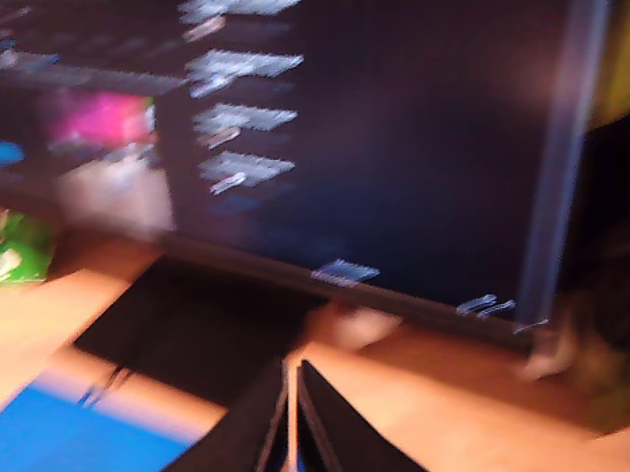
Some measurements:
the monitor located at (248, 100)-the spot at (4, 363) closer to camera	the monitor located at (248, 100)
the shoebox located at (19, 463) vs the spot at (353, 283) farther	the spot at (353, 283)
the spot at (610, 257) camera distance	15.5 in
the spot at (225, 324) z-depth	20.6 in
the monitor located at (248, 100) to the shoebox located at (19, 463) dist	8.7 in
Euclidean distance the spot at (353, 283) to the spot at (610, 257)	6.5 in
